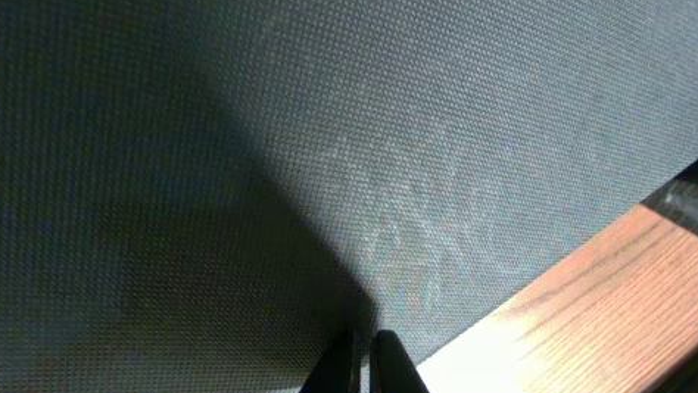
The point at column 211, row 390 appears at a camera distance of 9 centimeters.
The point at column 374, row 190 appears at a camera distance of 8 centimeters.
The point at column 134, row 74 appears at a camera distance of 6 centimeters.
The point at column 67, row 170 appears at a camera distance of 7 centimeters.
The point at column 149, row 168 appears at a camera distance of 7 centimeters.
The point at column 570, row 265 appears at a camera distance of 23 centimeters.
